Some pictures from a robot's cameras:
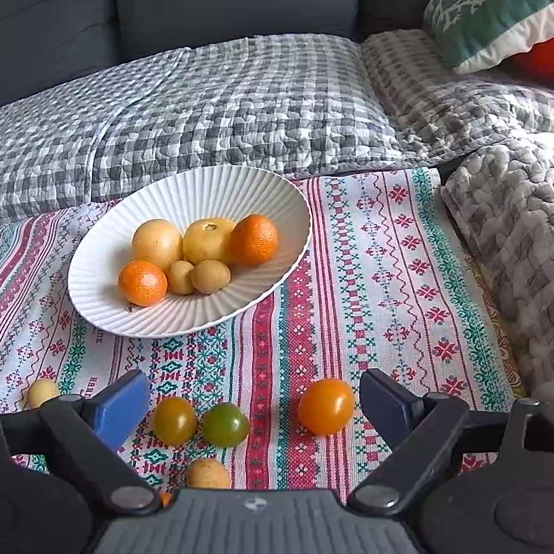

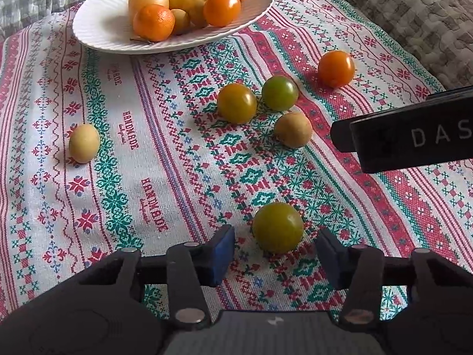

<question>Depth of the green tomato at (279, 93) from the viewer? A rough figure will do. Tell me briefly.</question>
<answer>8 inches or so.</answer>
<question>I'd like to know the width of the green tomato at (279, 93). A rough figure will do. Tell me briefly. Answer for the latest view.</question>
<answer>Somewhere near 1 inch.</answer>
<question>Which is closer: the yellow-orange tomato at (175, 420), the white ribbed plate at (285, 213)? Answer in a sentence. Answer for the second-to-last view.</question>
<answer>That would be the yellow-orange tomato.</answer>
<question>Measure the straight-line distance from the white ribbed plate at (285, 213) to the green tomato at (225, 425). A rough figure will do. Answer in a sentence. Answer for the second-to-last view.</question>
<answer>I get 7 inches.</answer>
